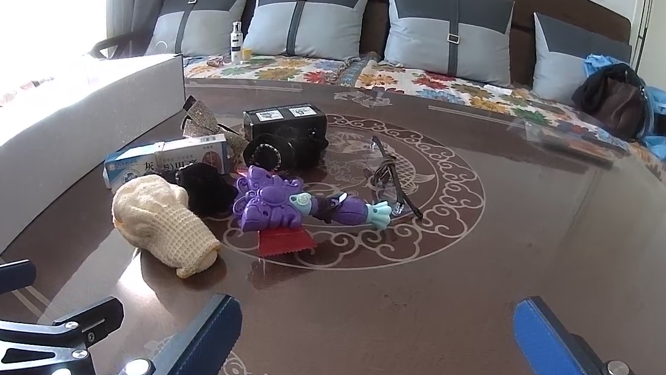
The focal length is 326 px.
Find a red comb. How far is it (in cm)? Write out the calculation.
Location: (286, 240)
Endpoints: (257, 245), (311, 235)
Span in pixels = sqrt((311 - 257)^2 + (245 - 235)^2) = 55 px
True span: about 4.2 cm
Distance = focal length * true span / span in pixels = 326 * 4.2 / 55 = 24.9 cm
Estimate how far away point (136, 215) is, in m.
0.199
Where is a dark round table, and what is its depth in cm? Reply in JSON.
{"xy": [554, 241], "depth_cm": 29.8}
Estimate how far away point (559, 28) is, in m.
1.197
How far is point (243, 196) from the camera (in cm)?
23.3
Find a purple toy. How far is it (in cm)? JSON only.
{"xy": [286, 204], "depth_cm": 23.9}
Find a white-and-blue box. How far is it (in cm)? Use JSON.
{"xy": [166, 157], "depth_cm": 28.6}
